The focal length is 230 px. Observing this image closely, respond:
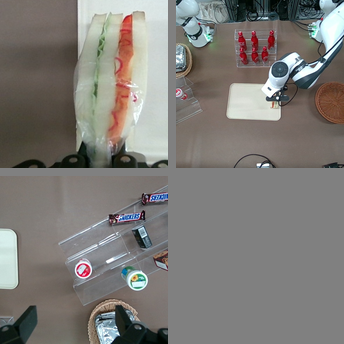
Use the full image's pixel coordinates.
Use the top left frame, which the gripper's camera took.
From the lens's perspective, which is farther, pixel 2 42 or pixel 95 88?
pixel 2 42

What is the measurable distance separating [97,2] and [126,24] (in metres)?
0.101

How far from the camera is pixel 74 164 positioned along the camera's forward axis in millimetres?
118

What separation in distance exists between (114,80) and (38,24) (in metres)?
0.173

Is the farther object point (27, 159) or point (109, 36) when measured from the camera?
point (27, 159)

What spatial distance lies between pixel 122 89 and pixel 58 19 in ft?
0.555

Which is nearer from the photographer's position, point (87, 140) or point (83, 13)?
point (87, 140)

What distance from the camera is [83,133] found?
14.5 centimetres

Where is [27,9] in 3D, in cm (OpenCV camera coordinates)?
(-6.9, -9.2, 28.8)

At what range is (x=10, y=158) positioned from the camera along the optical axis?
0.353 m

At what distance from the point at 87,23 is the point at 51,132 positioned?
0.523ft

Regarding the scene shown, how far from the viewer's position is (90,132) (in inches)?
5.61

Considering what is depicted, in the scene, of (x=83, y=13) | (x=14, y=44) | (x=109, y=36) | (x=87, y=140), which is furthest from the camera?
(x=14, y=44)

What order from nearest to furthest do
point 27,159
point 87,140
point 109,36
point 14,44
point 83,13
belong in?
point 87,140 → point 109,36 → point 83,13 → point 14,44 → point 27,159

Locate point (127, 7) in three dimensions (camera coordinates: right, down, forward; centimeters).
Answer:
(5.2, -9.2, 26.2)

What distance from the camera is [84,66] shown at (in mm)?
166

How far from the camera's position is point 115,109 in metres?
0.142

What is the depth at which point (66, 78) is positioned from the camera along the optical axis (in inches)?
11.96

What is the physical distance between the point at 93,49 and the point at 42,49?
0.457ft

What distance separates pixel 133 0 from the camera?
0.259 m

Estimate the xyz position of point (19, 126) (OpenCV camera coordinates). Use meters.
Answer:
(-0.087, 0.058, 0.336)

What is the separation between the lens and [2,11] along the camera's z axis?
294 millimetres

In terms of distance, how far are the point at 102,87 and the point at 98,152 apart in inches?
1.62
